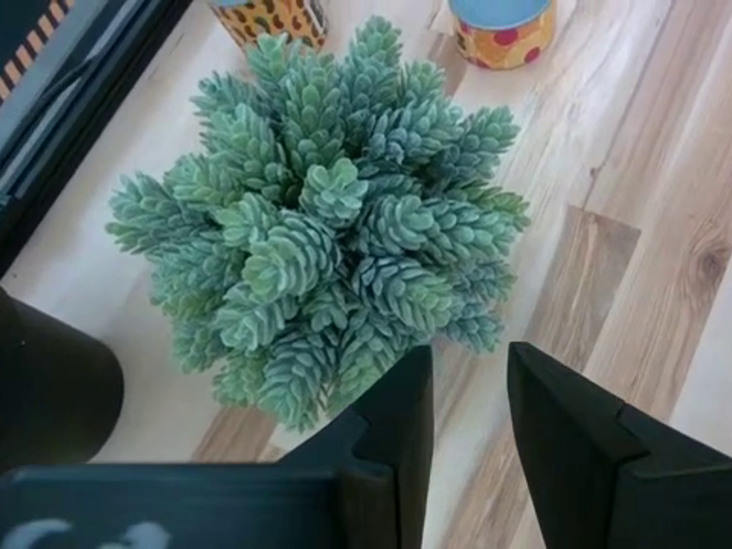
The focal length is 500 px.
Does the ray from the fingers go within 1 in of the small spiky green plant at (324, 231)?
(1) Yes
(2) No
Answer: 2
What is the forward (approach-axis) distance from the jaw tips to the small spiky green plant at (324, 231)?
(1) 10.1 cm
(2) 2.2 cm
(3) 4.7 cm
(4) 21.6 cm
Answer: 3
